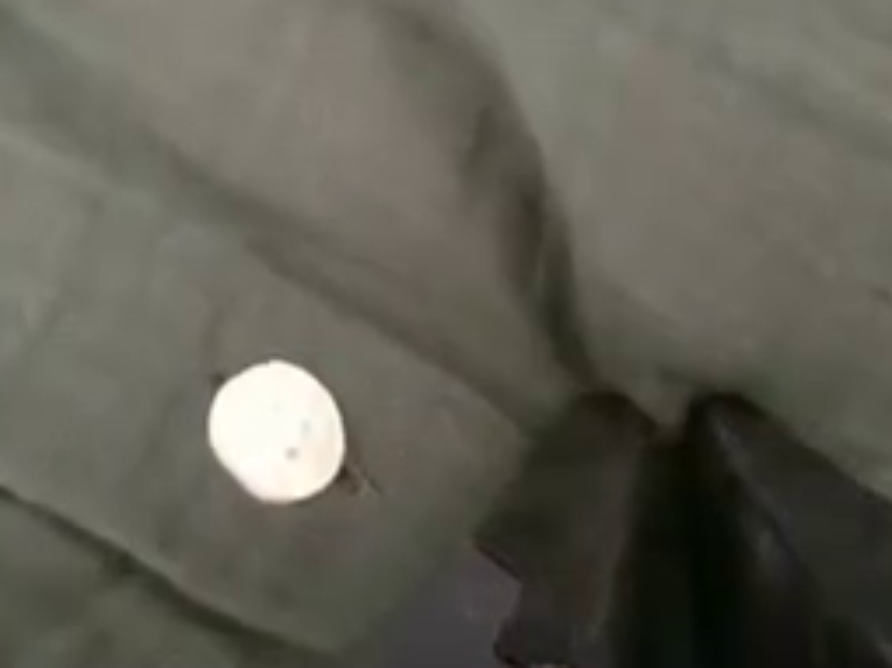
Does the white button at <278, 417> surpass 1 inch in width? no
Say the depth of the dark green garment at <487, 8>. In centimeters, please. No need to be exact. Around 10 centimeters.
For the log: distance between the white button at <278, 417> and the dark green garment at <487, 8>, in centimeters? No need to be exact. roughly 4 centimeters
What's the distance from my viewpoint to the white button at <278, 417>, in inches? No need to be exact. The camera is 4 inches from the white button at <278, 417>.
